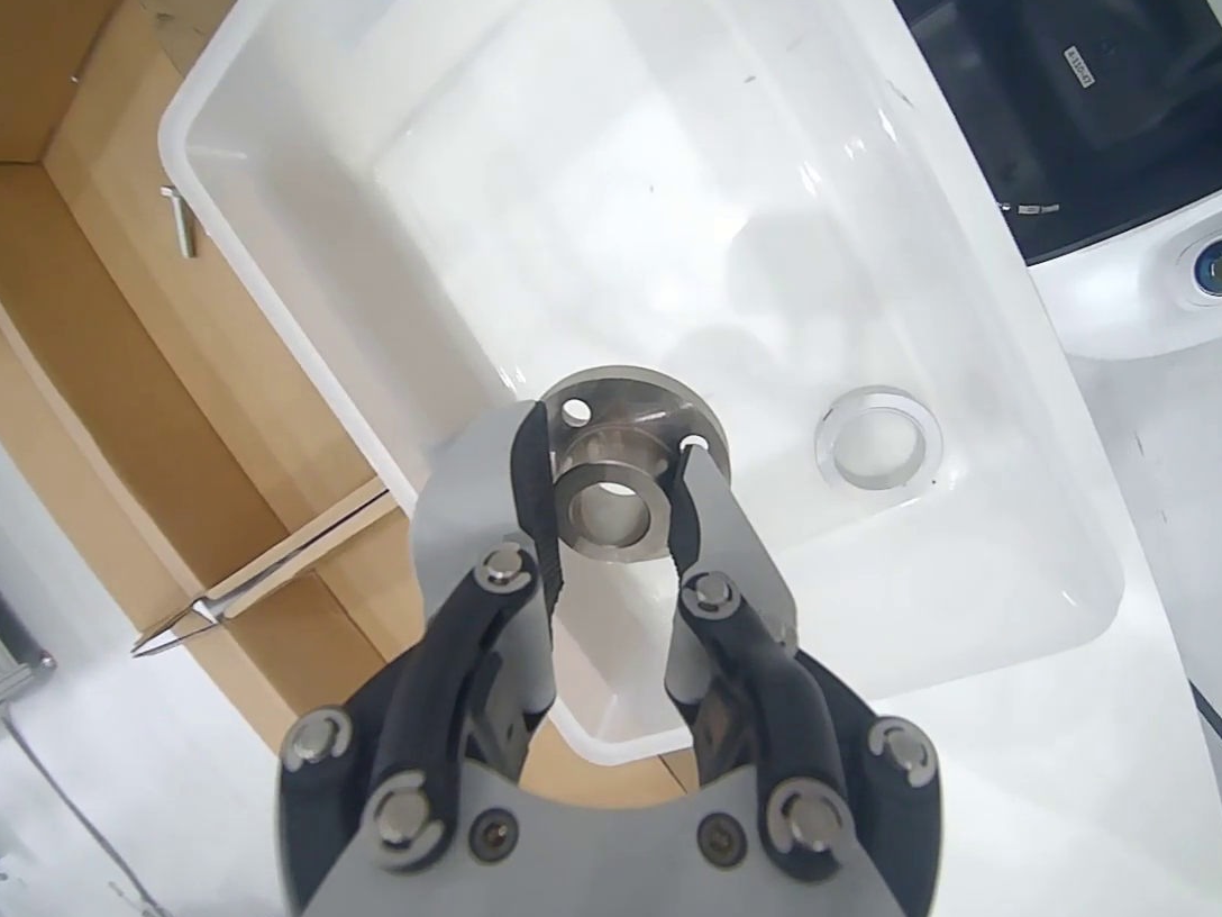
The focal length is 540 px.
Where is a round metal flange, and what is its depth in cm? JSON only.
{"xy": [621, 427], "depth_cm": 13.6}
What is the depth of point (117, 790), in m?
2.415
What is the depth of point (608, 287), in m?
0.249
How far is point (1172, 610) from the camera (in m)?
0.855
